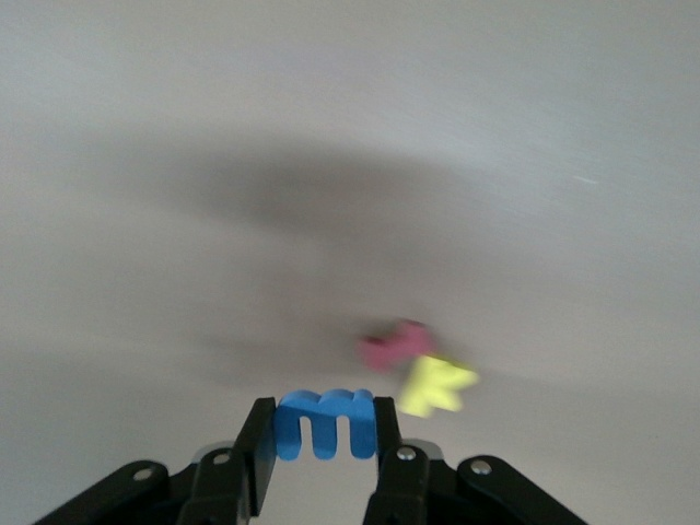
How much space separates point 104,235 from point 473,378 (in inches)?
7.66

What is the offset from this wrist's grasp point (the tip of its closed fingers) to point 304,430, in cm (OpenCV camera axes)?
(-1.2, 2.0, 3.8)

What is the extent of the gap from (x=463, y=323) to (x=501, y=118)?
9.3cm

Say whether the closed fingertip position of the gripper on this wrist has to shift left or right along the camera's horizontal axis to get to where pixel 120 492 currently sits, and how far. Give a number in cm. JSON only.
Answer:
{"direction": "left", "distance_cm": 4.4}

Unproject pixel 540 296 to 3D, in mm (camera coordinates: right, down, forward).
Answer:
(87, 15, 195)

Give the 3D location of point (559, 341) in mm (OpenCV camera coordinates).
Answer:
(97, 37, 198)

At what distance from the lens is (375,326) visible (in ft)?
0.672

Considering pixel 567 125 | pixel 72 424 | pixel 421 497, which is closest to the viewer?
pixel 421 497

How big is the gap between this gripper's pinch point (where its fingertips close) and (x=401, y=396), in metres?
0.060

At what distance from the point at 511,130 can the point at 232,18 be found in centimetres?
12.8

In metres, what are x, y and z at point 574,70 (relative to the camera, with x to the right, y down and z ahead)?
(0.091, -0.079, 0.171)

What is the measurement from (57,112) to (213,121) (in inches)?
2.94

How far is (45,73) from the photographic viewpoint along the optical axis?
19.1cm

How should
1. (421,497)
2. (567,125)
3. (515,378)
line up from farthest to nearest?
(515,378) > (567,125) > (421,497)

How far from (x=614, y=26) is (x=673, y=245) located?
0.095 m

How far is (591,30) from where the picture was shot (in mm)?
167

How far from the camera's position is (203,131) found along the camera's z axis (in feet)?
0.631

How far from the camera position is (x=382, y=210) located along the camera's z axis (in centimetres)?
19.3

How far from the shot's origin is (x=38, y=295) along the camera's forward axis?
0.218 meters

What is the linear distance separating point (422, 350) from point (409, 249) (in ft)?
0.158

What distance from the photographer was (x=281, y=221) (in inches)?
7.81

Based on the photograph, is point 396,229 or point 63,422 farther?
point 63,422

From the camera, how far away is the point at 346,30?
176mm

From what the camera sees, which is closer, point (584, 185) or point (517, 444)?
point (584, 185)

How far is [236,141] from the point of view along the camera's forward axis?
0.630 feet

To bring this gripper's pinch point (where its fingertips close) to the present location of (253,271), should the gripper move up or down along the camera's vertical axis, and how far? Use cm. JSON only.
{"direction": "up", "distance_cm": 5.6}

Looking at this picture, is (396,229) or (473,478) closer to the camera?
(473,478)
